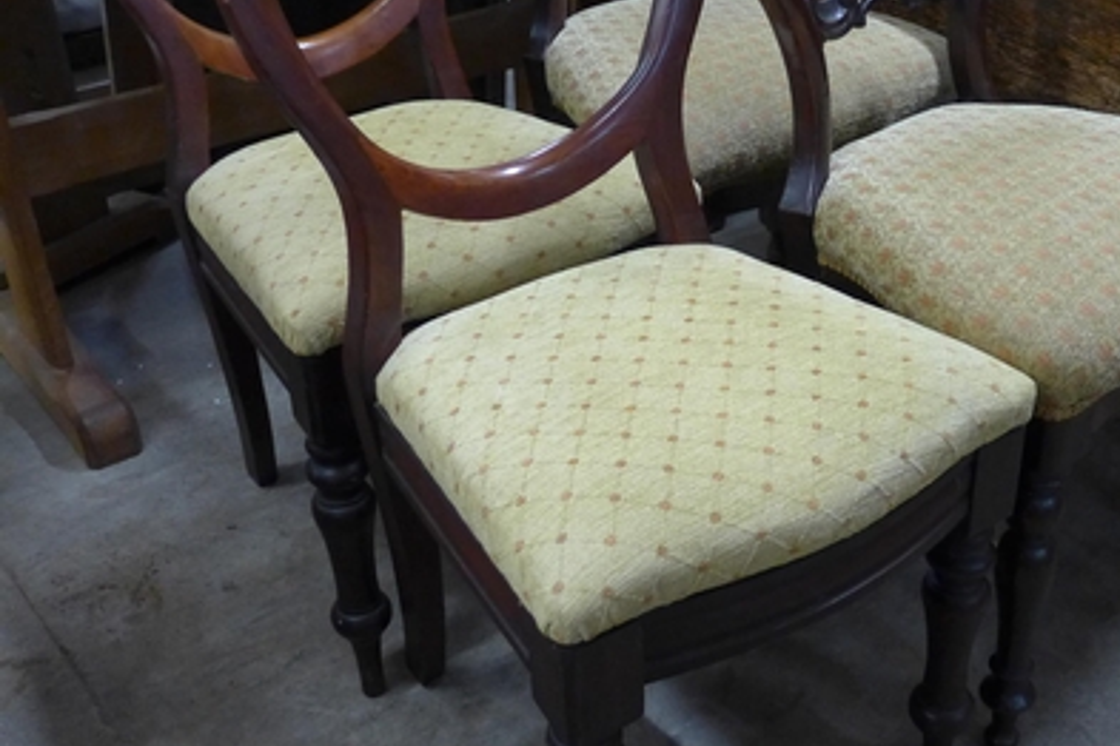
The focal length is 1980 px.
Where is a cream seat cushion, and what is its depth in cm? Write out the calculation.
Position in the image: (679, 422)
Opposite edges: (411, 445), (1033, 394)
Size in pixels = sqrt((1033 - 411)^2 + (445 - 394)^2) = 624 px
Physical size: about 45.0 cm
Distance from the camera = focal length * physical size / size in pixels = 1980 * 45.0 / 624 = 142.8 cm
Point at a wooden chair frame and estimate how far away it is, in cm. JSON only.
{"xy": [545, 177], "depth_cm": 158.7}
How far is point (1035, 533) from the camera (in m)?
1.645
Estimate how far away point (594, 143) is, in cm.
160.8
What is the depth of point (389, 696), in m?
1.831
